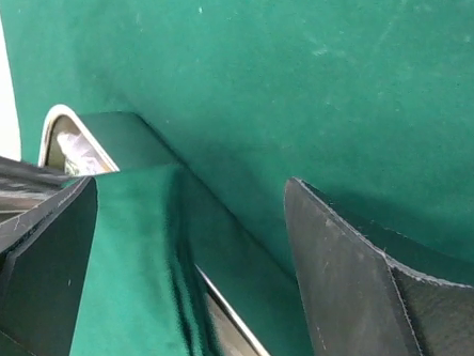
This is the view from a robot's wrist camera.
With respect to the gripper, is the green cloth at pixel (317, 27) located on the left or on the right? right
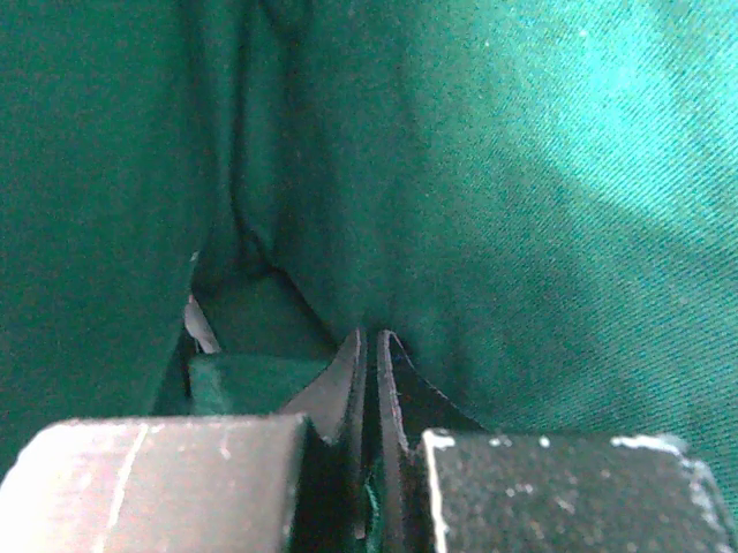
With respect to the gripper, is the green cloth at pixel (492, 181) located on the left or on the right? right
